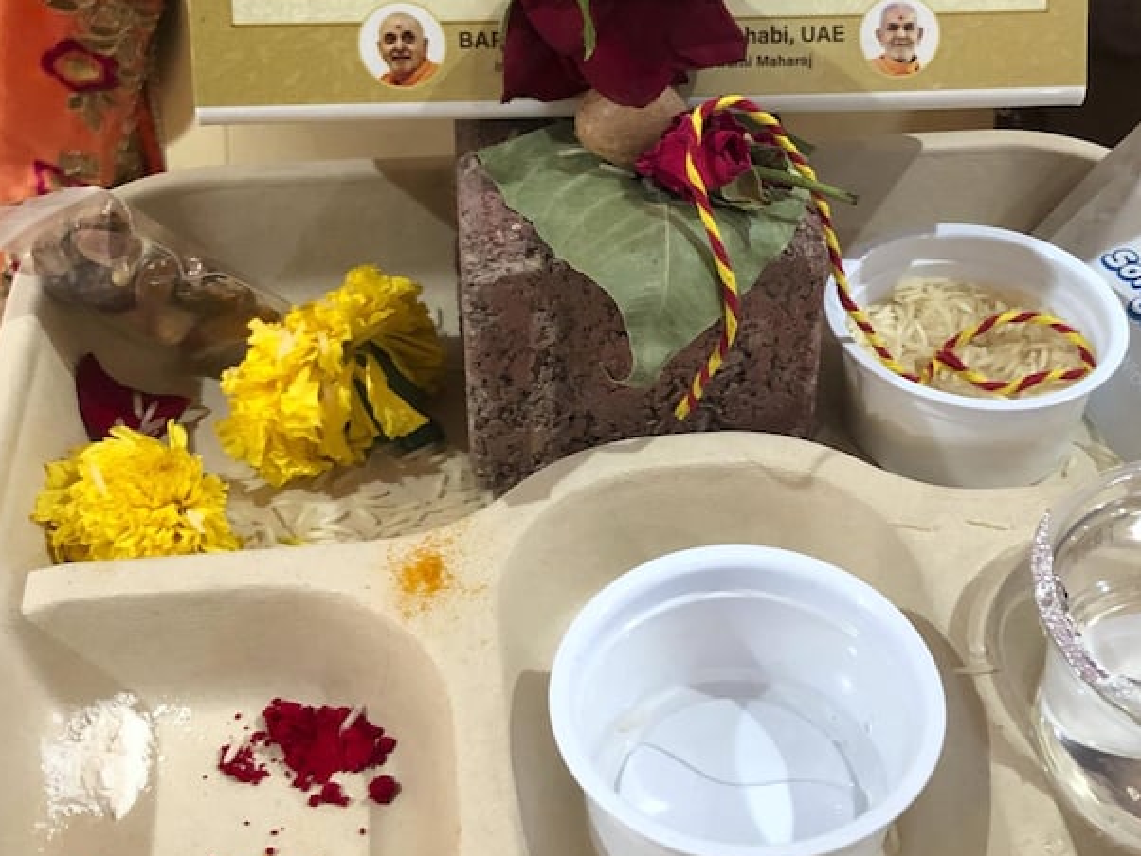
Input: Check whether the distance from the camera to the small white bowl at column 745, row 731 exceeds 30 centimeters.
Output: Yes
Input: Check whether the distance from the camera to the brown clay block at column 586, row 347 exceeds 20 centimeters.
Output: Yes
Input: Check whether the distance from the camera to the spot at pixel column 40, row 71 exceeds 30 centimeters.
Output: Yes
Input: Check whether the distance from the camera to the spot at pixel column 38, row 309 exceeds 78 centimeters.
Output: No
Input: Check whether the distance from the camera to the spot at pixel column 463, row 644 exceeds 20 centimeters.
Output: Yes
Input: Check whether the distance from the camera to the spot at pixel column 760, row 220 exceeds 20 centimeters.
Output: Yes
